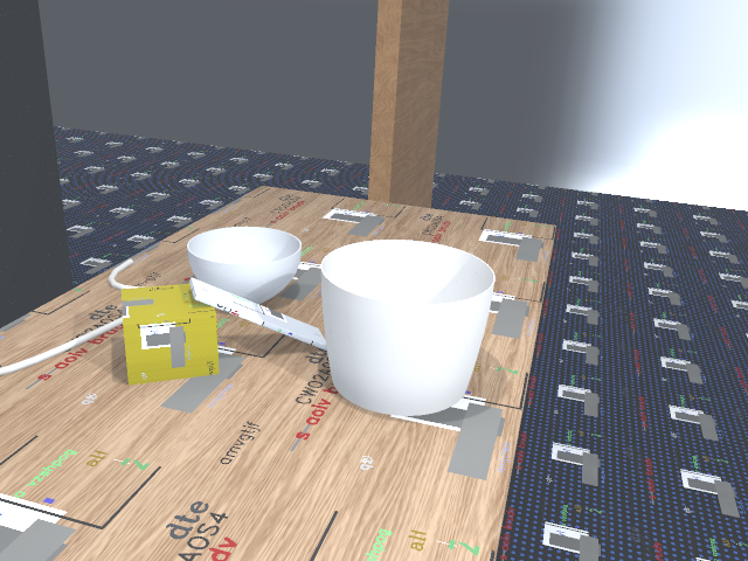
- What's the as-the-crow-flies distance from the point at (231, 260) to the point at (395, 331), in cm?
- 34 cm
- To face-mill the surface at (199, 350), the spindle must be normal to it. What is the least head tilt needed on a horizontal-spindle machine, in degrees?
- 0°
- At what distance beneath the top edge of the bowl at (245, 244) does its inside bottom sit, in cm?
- 6 cm
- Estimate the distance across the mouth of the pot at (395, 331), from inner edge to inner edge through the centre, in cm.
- 15 cm
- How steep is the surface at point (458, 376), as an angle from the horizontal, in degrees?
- 81°
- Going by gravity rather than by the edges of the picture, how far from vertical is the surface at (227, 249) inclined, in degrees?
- 20°
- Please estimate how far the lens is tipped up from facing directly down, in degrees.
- 67°
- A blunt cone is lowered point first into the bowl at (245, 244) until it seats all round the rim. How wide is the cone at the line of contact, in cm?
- 12 cm
